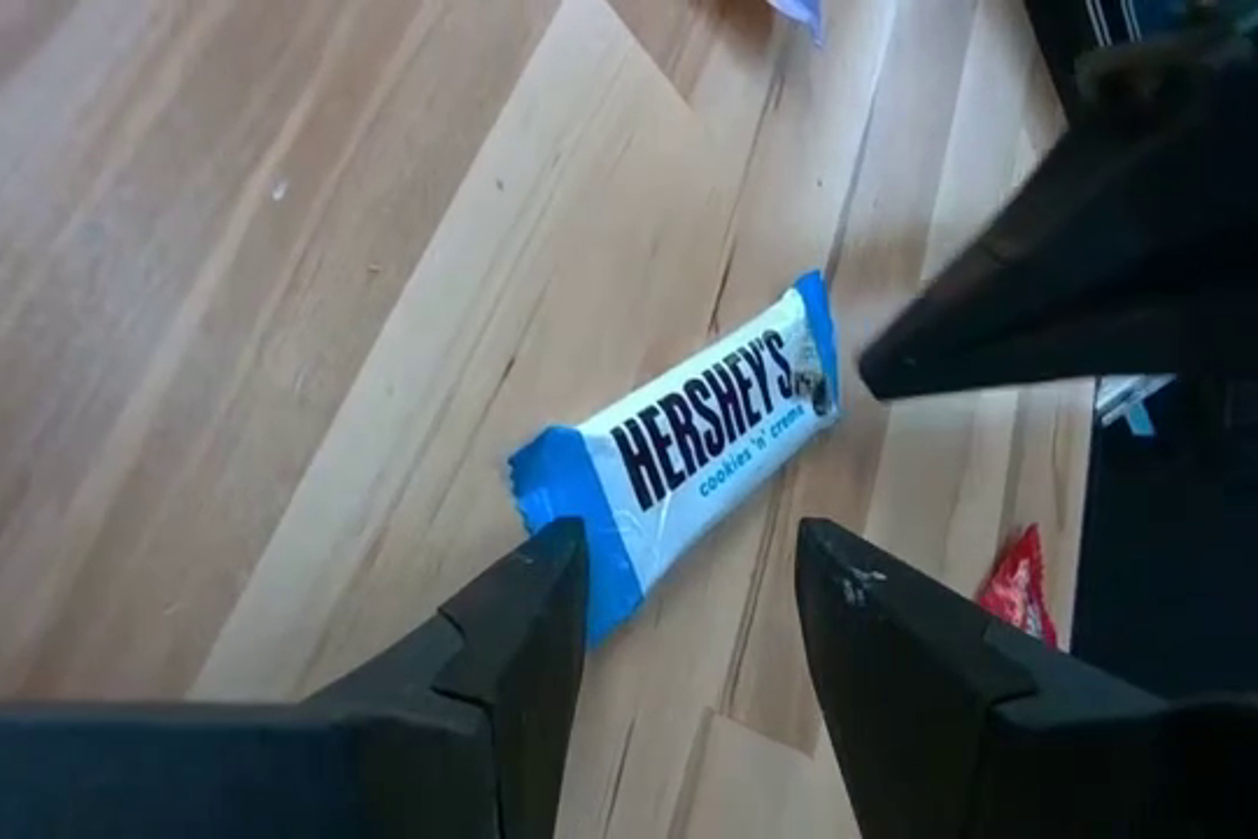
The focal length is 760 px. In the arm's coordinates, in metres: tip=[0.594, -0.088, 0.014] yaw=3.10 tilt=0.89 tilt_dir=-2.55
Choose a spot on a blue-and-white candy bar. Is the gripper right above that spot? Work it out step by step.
Blue-and-white candy bar: at (683, 455)
Where the gripper would land: (620, 554)
Gap right in the picture ~ 0.014 m
Gap up in the picture ~ 0.017 m
Picture right, in the arm's axes = (cos(yaw), sin(yaw)) = (cos(3.10), sin(3.10)) = (-0.999, 0.042)
Picture up, in the arm's axes = (-sin(yaw), cos(yaw)) = (-0.042, -0.999)
Move = gap right * picture right + gap up * picture up = 0.014 * (-0.999, 0.042) + 0.017 * (-0.042, -0.999) = (-0.015, -0.016) m
Target = tip + move = (0.594, -0.088) + (-0.015, -0.016) = (0.579, -0.104) m
Distance to move = sqrt((-0.015)**2 + (-0.016)**2) = 0.022 m
Lined up (within 0.02 m)? 0.022 >= 0.02, so no
